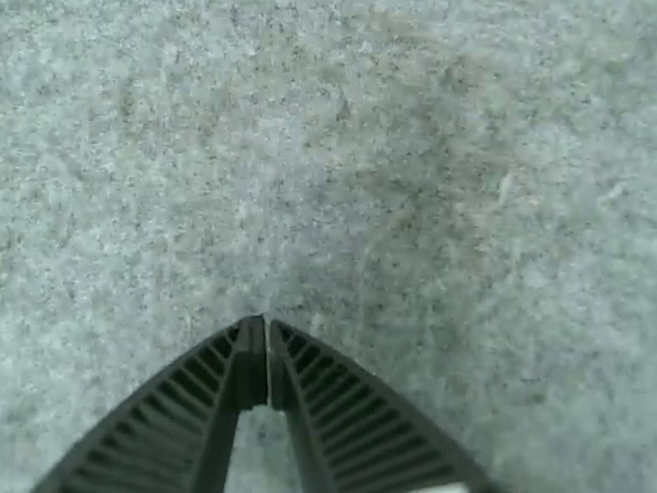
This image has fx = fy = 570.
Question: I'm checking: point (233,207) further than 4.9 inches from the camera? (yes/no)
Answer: Yes.

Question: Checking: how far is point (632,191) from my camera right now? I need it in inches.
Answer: Around 7 inches.

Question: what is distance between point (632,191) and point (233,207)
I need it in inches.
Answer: Close to 5 inches.

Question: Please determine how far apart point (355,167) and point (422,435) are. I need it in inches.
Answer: ~4 inches

